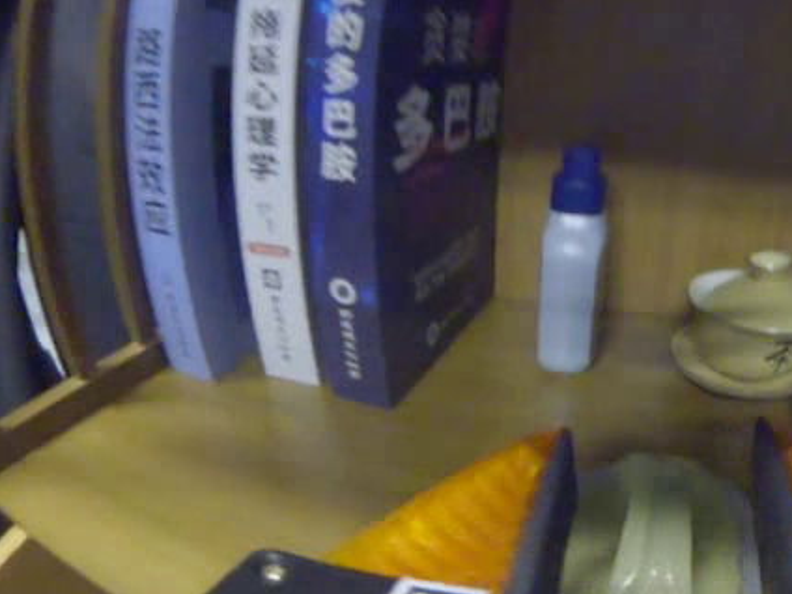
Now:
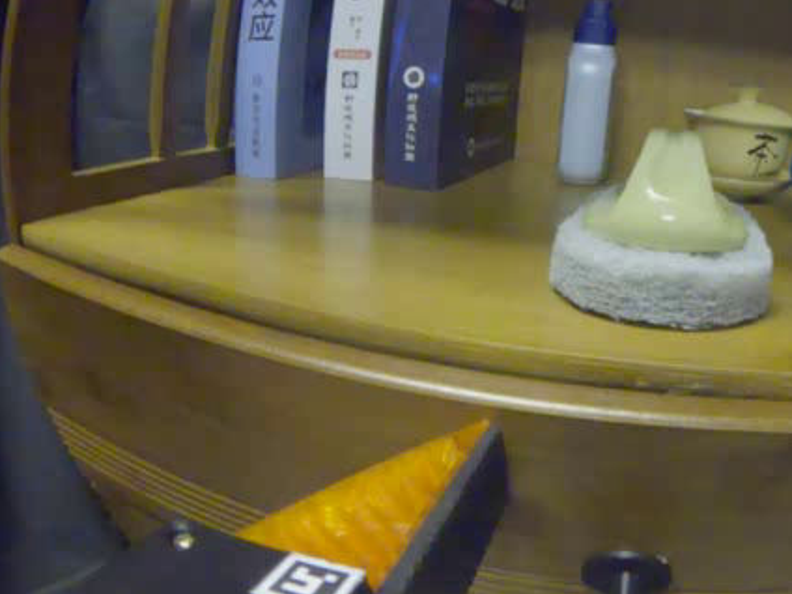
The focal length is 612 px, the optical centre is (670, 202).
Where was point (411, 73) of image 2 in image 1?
[339, 287]
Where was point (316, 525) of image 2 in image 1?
on the gripper
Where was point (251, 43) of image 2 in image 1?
[149, 234]
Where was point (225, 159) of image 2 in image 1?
[154, 357]
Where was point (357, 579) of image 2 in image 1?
on the gripper
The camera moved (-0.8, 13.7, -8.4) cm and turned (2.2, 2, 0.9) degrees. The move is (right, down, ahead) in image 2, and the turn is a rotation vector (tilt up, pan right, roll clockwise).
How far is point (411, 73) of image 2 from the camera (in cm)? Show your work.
Same point in image 1: (339, 287)
Lens distortion: too large to triangulate
Depth by eye ≈ 32.0 cm
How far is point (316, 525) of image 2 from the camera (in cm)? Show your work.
Same point in image 1: it moves with the camera, so can't triangulate
Depth by eye ≈ 8.3 cm
